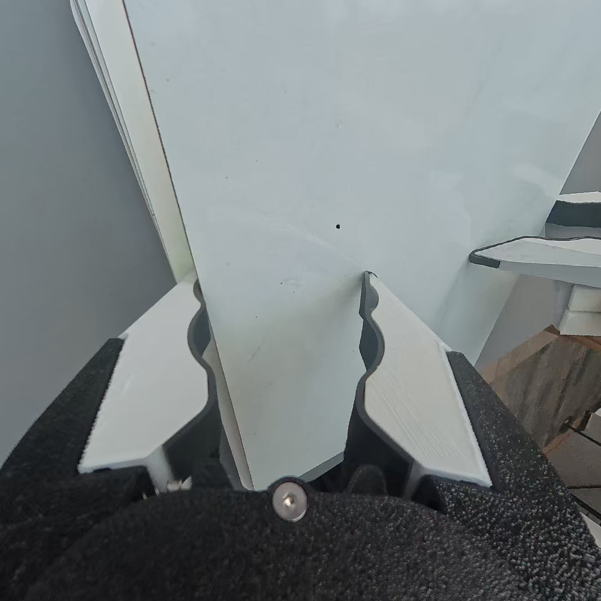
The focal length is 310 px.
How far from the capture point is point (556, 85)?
14.8cm

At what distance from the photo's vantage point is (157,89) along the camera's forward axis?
0.079m

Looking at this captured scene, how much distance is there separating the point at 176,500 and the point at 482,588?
0.154 ft

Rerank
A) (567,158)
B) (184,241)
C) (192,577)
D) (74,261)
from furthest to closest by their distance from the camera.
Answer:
(567,158) → (74,261) → (184,241) → (192,577)

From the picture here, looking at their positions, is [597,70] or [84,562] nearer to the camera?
[84,562]

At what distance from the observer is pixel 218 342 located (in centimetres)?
12.7

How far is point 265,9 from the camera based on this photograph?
8.3 cm

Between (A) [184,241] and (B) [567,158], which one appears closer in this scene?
(A) [184,241]

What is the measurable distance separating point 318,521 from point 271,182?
9.6 centimetres

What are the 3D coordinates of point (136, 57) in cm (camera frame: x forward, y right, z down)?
(8.7, -4.8, -7.0)

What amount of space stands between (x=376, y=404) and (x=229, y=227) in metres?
0.073

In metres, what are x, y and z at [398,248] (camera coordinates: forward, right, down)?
(0.154, 0.047, -0.026)

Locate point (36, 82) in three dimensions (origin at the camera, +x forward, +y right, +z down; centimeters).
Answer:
(11.5, -10.3, -8.5)

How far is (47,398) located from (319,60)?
0.199m

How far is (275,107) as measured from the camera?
0.095 metres

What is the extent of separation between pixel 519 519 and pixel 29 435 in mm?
96

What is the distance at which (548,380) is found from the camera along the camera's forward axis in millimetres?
2850

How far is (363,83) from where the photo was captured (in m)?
0.106

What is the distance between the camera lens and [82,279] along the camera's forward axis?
146 millimetres

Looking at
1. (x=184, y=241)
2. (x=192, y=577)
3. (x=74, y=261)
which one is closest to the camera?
(x=192, y=577)

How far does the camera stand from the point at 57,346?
0.150 meters

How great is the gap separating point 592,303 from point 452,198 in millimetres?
104
